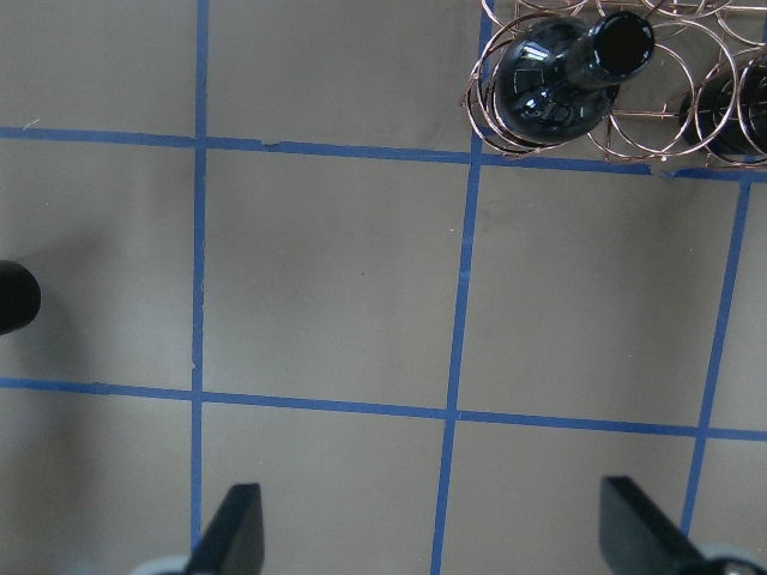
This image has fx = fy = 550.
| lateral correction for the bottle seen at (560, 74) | right |
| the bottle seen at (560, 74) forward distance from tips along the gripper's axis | 13 centimetres |
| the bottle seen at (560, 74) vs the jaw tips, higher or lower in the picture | higher |
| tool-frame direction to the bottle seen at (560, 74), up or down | up |
